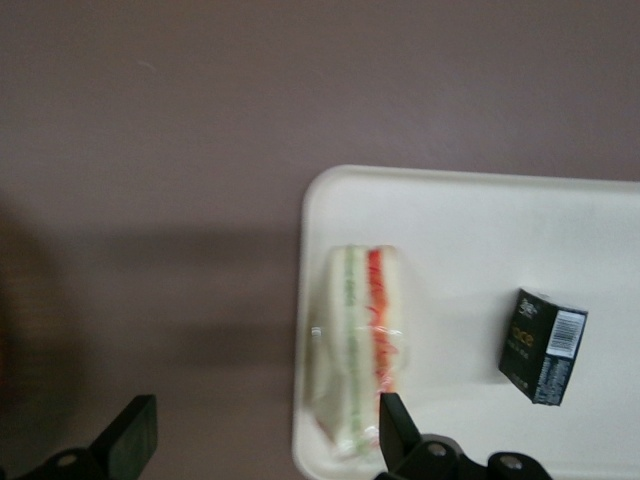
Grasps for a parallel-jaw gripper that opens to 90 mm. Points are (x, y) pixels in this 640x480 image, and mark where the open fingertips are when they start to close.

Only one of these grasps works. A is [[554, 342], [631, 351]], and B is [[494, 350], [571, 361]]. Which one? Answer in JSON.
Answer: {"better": "B", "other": "finger_hits_object"}

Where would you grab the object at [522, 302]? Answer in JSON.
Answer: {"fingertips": [[489, 338], [592, 304]]}

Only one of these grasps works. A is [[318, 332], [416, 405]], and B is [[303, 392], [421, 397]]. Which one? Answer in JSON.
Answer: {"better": "B", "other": "slips"}

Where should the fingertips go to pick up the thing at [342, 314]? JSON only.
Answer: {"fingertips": [[304, 371], [431, 368]]}

